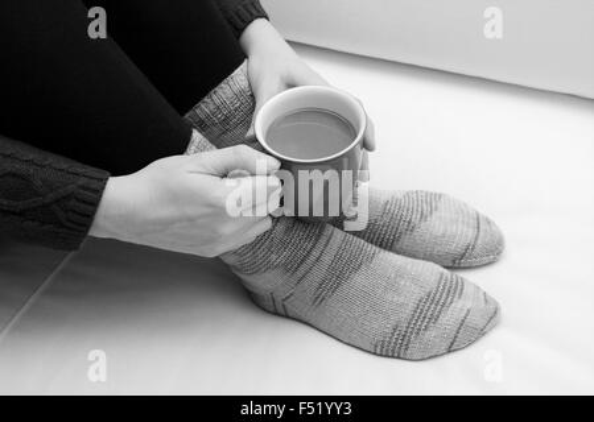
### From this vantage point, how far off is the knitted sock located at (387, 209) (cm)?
86.5

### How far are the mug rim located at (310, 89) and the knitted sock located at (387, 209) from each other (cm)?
18.1

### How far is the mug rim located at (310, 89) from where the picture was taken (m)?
0.728

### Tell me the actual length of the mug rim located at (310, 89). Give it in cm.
8.3

